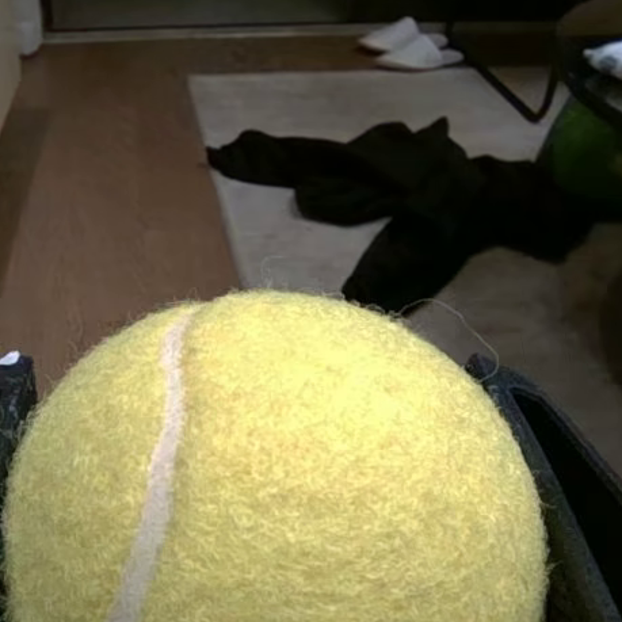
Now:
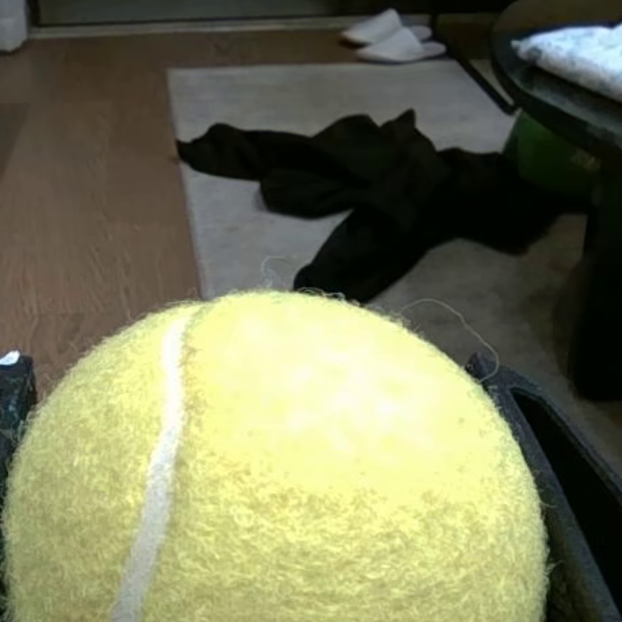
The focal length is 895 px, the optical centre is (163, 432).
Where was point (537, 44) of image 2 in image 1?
[611, 53]
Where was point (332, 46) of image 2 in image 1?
[350, 53]
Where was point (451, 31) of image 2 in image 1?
[468, 39]
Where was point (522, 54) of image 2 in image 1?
[595, 63]
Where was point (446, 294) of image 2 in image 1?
[490, 303]
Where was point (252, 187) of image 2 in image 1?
[287, 195]
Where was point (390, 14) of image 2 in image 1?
[407, 21]
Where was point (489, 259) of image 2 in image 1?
[530, 268]
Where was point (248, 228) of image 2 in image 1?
[286, 236]
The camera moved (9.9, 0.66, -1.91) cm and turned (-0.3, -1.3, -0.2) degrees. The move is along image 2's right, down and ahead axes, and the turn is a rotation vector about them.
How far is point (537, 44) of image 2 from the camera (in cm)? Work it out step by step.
In image 1: (611, 53)
Lens distortion: too large to triangulate
Depth by eye ≈ 94.4 cm
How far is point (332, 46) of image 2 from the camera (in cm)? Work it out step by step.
In image 1: (350, 53)
Lens distortion: small
With the camera's turn undone = (350, 53) rotated by (0.3, 1.3, 0.2) degrees = (373, 46)
Disparity in x = 373 − 332 = 41 px
Pixels from centre = 373 − 163 = 210 px
Depth = (focal length × move right − pixels from centre × move ahead) ÷ disparity = (895 × 9.9 − 210 × (-1.91)) ÷ 41 = (8860.5 − (-401.1)) ÷ 41 = 9261.6 ÷ 41 = 225.9 cm
